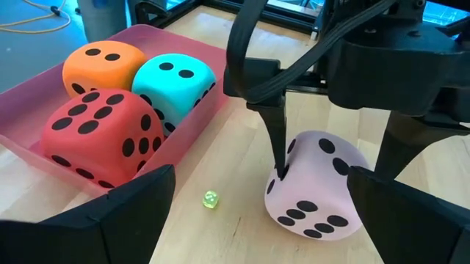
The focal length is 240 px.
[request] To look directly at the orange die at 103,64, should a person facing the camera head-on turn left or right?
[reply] right
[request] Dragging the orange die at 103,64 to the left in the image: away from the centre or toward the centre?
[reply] away from the centre
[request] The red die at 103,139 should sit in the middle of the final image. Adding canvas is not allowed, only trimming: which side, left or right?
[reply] right
